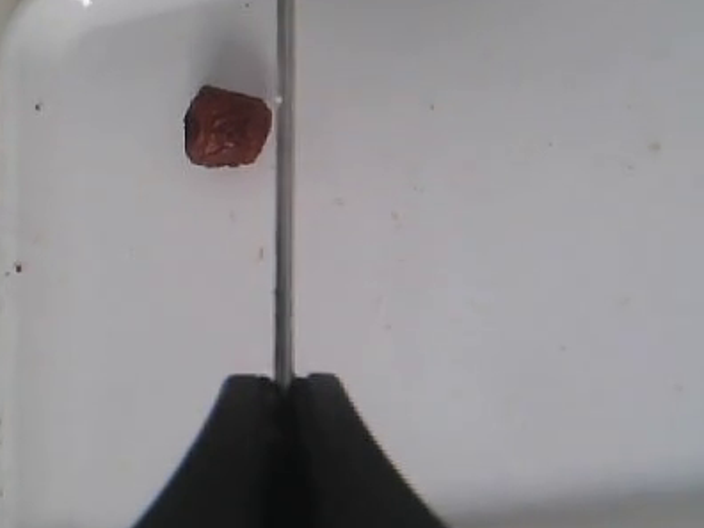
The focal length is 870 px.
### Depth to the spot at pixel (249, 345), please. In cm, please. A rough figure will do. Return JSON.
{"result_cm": 24}

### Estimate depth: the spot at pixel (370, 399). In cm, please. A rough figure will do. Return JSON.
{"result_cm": 23}

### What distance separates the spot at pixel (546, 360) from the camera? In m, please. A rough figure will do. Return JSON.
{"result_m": 0.22}

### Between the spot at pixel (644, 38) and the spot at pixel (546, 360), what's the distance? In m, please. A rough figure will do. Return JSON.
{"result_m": 0.09}

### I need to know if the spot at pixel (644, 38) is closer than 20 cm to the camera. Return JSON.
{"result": false}

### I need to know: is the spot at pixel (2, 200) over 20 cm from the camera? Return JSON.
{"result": true}

